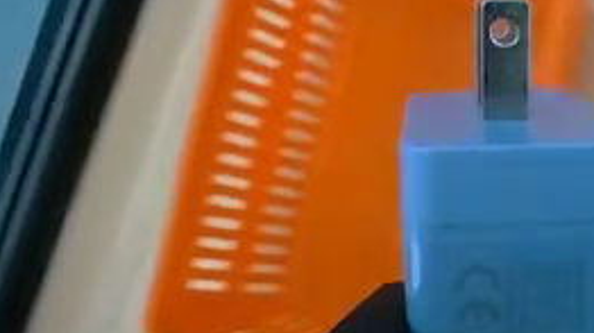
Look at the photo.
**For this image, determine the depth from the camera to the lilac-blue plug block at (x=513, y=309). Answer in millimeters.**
82 mm

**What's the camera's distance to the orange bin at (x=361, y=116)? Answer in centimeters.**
27.1 cm

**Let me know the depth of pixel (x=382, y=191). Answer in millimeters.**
262 mm

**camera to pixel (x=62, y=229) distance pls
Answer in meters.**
0.356 m

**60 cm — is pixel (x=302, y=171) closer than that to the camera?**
yes

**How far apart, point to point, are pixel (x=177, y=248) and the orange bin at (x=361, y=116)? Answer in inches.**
3.2 in

